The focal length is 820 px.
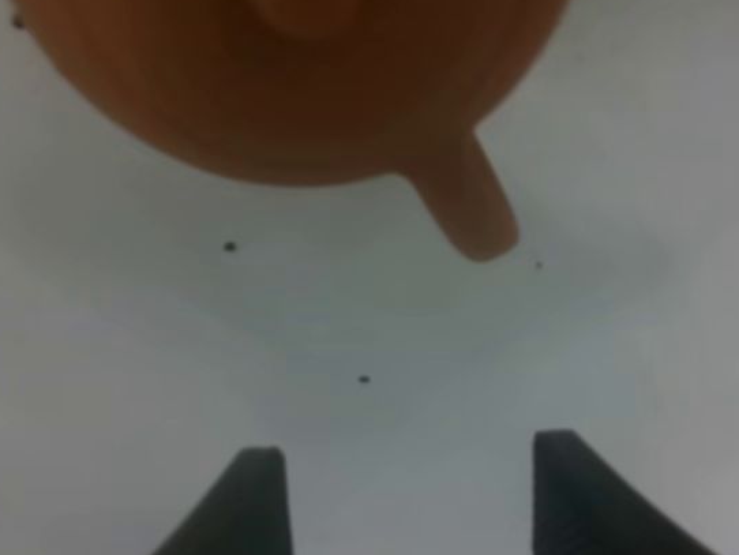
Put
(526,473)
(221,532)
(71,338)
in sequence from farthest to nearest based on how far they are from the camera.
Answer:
(526,473)
(71,338)
(221,532)

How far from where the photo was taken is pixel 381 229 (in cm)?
21.4

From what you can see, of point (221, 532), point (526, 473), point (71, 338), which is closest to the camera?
point (221, 532)

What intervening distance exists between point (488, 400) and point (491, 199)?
0.081 m

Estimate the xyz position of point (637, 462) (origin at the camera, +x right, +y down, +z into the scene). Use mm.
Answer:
(99, 68, 305)

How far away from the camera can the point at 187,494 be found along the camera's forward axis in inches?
10.41

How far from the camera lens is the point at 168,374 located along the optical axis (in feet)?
0.763

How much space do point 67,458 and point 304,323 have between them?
8.3 centimetres

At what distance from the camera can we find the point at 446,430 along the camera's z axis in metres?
0.272

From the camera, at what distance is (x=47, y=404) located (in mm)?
230

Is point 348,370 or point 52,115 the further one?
point 348,370

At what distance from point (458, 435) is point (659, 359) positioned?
7.0 centimetres

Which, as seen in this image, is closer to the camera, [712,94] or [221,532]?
[221,532]

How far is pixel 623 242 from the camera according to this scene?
23.7 centimetres

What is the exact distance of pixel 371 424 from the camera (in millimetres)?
262

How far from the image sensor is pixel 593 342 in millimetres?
260

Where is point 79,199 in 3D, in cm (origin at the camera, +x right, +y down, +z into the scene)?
(-6.8, -1.8, 19.3)

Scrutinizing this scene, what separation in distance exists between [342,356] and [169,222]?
2.68 inches

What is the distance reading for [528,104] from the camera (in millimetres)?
202

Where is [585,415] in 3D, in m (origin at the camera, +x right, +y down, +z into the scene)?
(0.074, 0.047, 0.281)

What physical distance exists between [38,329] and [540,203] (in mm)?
136

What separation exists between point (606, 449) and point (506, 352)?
0.228ft
